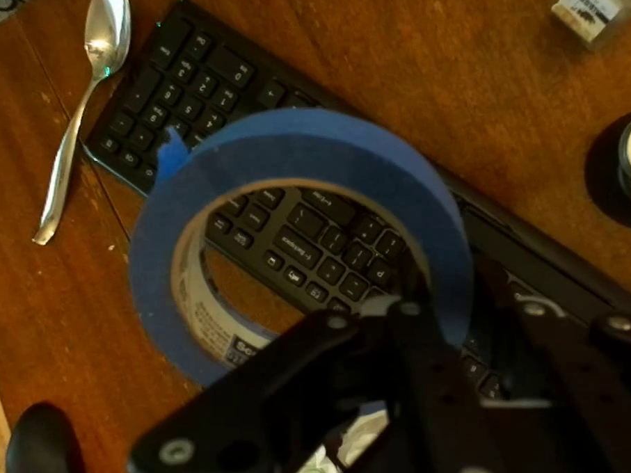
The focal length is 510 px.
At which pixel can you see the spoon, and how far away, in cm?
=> x=106, y=46, 39 cm
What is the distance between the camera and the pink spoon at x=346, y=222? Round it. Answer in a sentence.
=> The camera can't see the pink spoon from here.
